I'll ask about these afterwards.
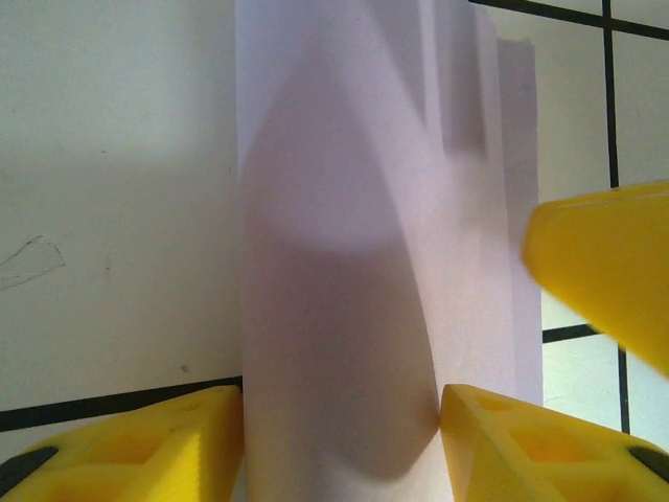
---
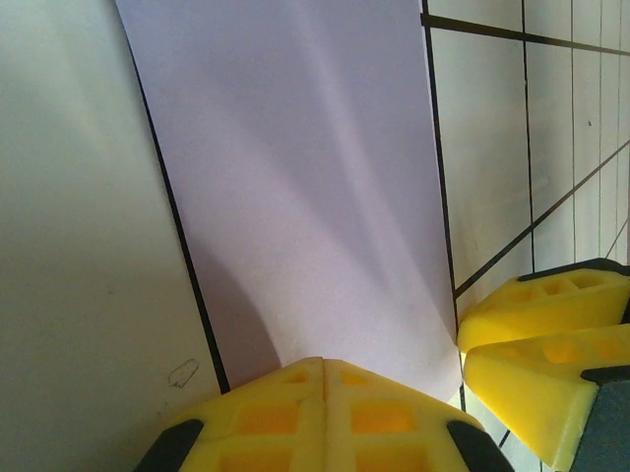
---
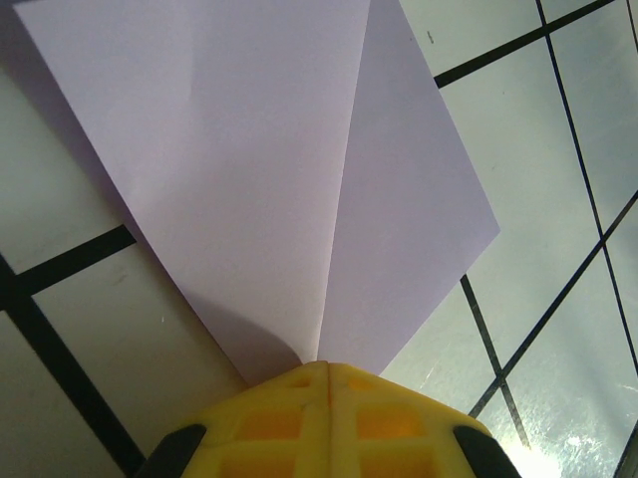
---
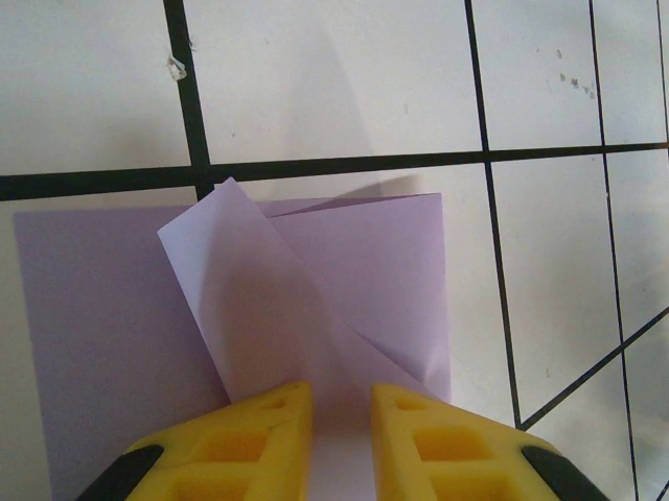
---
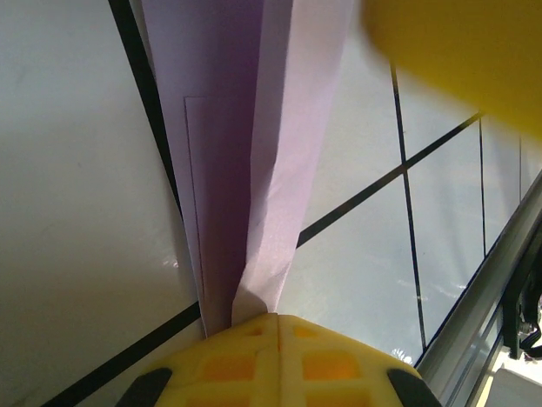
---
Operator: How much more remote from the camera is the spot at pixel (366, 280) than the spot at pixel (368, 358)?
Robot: 6.3 centimeters.
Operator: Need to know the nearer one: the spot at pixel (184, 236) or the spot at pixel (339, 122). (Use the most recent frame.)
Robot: The spot at pixel (184, 236).
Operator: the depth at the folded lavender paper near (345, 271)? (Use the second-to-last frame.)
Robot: 9.8 centimeters.
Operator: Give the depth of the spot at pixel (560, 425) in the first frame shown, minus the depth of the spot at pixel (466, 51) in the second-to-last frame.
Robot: -6.6 centimeters.
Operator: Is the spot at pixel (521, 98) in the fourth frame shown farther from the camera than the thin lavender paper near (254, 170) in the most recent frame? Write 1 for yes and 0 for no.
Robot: 1
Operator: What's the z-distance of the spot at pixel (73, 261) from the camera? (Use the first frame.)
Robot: 8.3 centimeters.
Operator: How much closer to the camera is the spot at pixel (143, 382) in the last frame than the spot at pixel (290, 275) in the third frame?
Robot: 3.2 centimeters.
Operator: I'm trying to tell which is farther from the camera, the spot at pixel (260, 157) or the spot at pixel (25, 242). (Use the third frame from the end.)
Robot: The spot at pixel (260, 157).
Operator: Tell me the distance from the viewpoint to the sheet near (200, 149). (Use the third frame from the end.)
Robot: 8.1 centimeters.
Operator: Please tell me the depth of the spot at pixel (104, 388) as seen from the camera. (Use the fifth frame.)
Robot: 6.6 centimeters.
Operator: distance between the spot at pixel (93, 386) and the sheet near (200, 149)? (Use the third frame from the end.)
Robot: 4.9 centimeters.
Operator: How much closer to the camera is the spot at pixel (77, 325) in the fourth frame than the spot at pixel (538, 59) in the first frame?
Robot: 5.5 centimeters.
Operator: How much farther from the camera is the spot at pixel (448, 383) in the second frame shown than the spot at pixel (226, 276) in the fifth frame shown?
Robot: 7.2 centimeters.
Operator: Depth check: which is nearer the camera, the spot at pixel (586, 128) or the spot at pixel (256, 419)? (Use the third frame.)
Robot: The spot at pixel (256, 419).
